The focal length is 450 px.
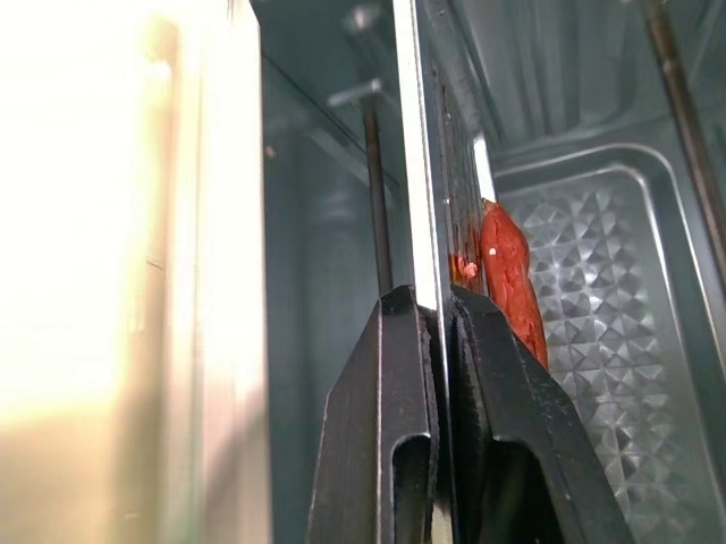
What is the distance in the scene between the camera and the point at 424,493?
0.061 meters

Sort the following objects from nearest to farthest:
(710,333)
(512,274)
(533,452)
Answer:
(533,452) → (512,274) → (710,333)

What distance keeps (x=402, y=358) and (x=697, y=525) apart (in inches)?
10.83

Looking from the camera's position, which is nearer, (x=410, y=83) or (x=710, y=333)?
(x=410, y=83)

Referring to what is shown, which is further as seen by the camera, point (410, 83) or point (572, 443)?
point (410, 83)

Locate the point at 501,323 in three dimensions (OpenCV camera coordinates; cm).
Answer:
(2.4, 0.9, 7.5)

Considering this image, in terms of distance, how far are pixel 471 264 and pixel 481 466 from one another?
0.249 ft

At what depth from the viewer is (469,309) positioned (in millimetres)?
79

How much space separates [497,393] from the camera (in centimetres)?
6.3

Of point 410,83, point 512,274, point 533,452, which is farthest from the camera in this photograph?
point 512,274

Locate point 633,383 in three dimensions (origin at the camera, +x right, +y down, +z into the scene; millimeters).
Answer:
(161, 65, 258)

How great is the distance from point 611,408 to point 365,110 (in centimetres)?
22.0

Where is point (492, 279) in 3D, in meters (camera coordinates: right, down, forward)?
(0.044, 0.003, 0.146)

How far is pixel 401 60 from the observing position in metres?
0.103

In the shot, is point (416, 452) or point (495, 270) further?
point (495, 270)

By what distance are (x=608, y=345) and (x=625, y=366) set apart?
0.015 meters

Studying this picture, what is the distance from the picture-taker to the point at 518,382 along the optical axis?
0.065 m

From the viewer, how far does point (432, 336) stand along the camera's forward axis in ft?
0.251

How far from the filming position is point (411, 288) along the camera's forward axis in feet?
0.278

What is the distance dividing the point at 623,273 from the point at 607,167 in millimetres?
67

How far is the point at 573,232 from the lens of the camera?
0.279 metres

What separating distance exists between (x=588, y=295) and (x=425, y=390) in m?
0.246

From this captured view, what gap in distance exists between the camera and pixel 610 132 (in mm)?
265
